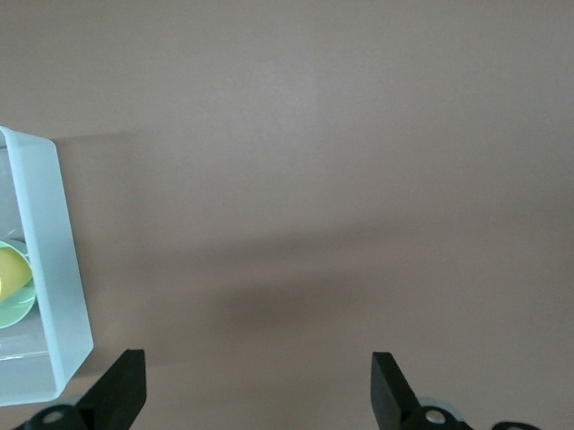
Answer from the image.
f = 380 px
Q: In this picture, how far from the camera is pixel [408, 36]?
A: Its depth is about 48.9 cm.
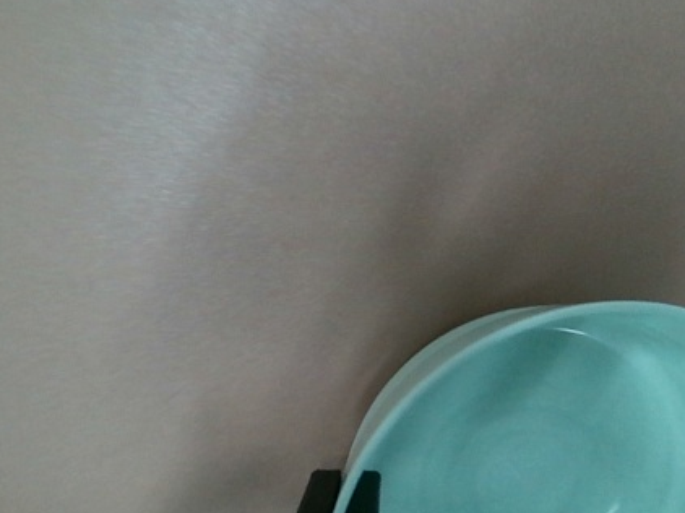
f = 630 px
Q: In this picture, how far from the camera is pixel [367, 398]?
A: Its depth is about 15.9 cm.
